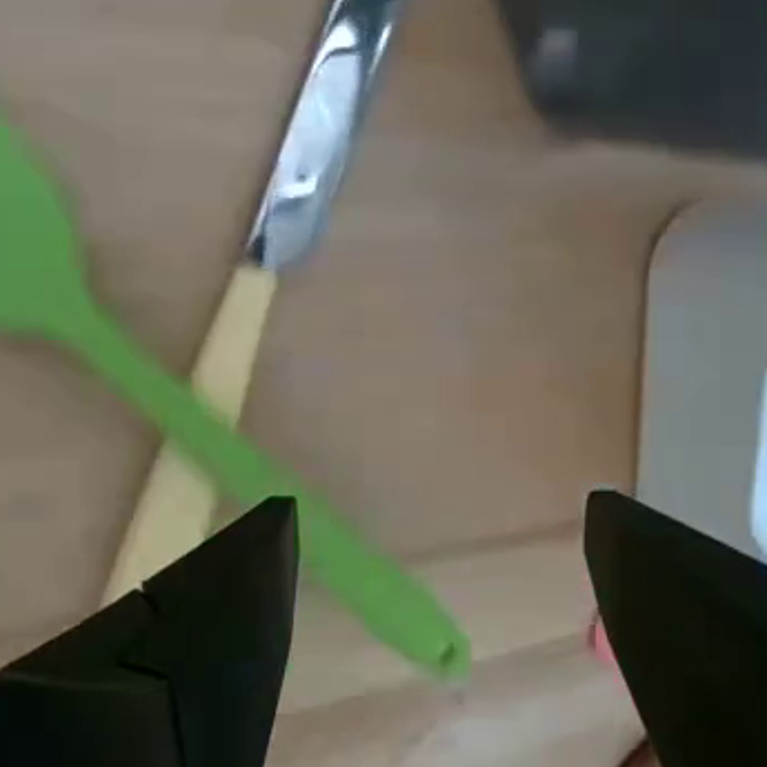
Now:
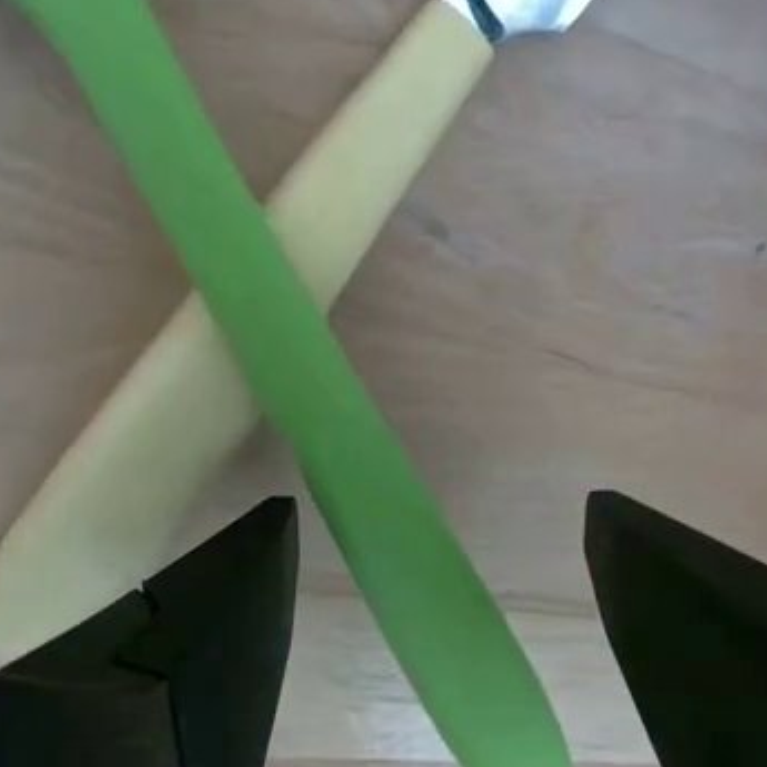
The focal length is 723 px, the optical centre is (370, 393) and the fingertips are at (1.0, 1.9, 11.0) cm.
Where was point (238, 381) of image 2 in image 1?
[206, 475]
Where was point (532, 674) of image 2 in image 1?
[431, 598]
